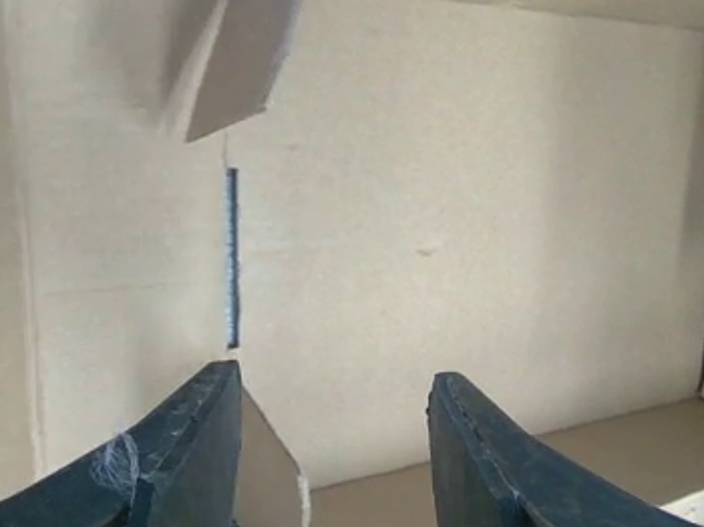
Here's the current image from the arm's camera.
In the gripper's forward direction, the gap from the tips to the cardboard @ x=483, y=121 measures 16 centimetres.
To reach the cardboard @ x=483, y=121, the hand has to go right.
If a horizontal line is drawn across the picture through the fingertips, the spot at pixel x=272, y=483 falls below it.
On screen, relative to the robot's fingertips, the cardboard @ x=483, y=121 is higher.
